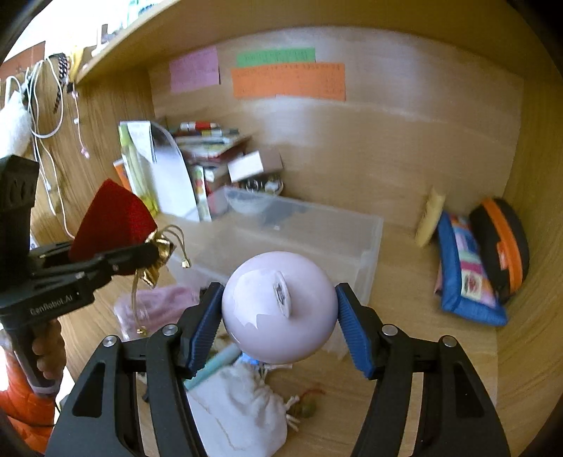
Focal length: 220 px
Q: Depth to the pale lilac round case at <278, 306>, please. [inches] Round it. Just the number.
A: 4
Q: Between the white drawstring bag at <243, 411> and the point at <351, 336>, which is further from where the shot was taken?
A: white drawstring bag at <243, 411>
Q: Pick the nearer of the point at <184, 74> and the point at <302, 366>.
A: point at <302, 366>
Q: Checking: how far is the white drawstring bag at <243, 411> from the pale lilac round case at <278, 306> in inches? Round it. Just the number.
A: 5
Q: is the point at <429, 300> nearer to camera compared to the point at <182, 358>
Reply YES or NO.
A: NO
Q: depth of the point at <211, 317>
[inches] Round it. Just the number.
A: 4
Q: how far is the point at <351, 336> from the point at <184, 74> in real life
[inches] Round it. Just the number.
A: 21
